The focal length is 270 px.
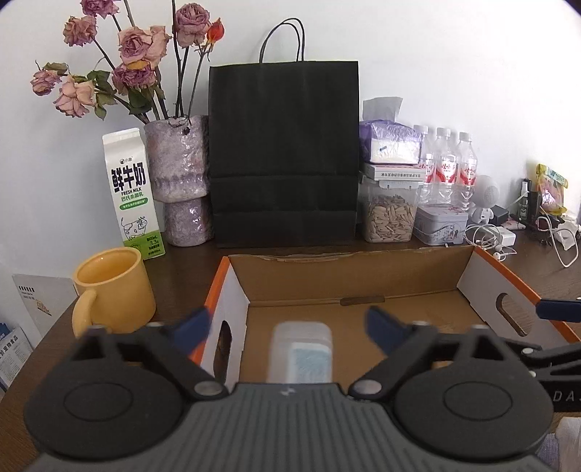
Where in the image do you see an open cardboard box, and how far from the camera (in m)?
(363, 283), 0.321 m

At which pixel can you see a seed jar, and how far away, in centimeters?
(390,214), 46.5 centimeters

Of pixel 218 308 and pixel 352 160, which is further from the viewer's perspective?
pixel 352 160

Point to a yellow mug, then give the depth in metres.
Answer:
(113, 291), 0.245 metres

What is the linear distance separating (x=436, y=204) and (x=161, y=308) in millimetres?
541

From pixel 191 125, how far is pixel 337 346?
39.4cm

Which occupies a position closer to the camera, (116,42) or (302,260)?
(302,260)

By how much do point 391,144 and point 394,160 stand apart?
0.027 m

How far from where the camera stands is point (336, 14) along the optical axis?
0.409 meters

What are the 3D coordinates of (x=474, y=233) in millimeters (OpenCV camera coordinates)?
(401, -20, 487)

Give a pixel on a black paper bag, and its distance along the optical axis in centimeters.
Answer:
[283, 153], 43.2 centimeters

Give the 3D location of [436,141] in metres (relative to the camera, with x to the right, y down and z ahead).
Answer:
(0.319, -0.218, 0.496)

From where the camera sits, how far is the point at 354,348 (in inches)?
10.23

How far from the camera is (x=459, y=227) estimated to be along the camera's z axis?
466mm

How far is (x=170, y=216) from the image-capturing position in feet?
1.553

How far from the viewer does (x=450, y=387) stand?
5.2 centimetres

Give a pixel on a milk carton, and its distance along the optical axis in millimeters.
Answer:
(133, 192), 394 millimeters

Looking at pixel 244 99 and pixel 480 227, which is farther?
pixel 480 227

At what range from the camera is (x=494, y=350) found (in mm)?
67

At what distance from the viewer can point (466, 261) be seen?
0.313 metres

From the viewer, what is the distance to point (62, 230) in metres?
0.586

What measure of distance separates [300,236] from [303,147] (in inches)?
6.09

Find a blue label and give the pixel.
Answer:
(301,356)
